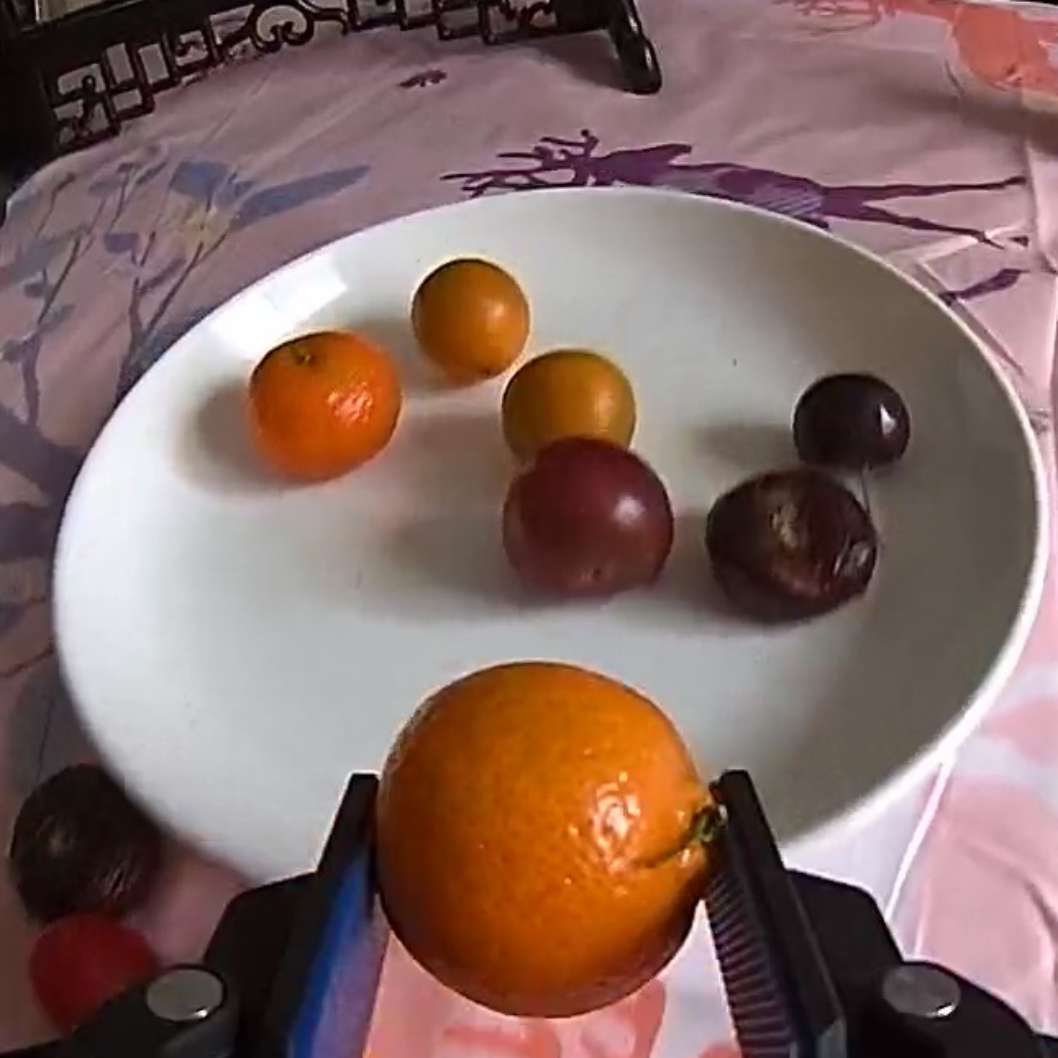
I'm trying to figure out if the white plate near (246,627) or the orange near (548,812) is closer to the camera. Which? The orange sits closer.
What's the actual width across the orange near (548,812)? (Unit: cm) Around 3.6 centimetres, I'd say.
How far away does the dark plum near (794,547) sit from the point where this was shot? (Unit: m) I'd say 0.230 metres.
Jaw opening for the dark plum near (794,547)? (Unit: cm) The dark plum near (794,547): about 3.9 centimetres.
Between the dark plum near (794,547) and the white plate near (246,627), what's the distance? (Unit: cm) Close to 14.0 centimetres.
